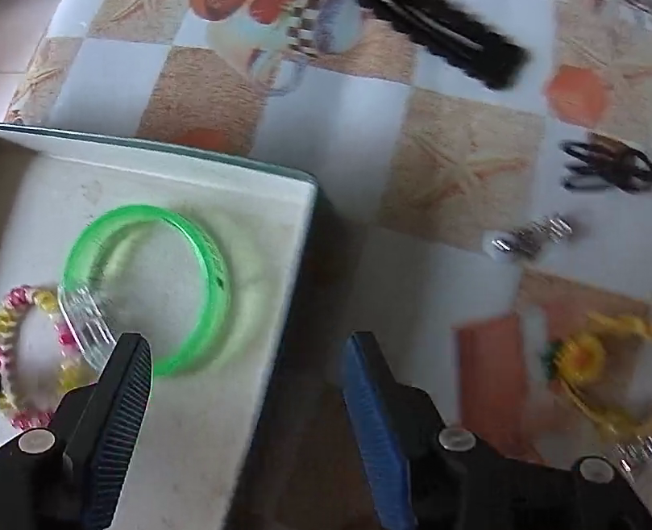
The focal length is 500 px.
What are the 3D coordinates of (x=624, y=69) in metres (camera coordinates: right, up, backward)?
(0.143, 0.085, -0.188)

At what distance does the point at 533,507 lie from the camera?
0.239 ft

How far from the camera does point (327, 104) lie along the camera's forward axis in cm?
21.4

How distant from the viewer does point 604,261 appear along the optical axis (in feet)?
0.595

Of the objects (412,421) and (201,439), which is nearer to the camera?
(412,421)

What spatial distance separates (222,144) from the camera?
21.9cm

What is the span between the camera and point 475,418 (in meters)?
0.183

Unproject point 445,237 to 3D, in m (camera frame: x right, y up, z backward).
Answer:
(0.048, 0.010, -0.196)

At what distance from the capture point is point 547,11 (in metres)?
0.199

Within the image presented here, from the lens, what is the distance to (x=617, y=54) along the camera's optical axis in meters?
0.190

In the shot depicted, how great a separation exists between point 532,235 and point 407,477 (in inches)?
5.39

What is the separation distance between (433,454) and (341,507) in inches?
4.83

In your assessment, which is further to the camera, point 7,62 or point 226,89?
point 7,62

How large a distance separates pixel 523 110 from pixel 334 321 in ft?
0.396

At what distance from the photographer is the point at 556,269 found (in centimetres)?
18.5

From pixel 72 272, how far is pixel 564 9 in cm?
26.5

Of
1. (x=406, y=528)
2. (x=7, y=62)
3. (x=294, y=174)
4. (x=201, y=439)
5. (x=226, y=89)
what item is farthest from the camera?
(x=7, y=62)

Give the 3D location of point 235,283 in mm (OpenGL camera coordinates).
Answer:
(-37, -8, -204)

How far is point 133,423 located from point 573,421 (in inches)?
6.41

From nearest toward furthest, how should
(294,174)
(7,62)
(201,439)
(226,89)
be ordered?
1. (294,174)
2. (201,439)
3. (226,89)
4. (7,62)

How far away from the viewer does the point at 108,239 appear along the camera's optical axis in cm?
21.6

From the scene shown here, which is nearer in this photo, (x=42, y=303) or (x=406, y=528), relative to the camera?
(x=406, y=528)

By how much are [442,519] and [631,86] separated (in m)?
0.206
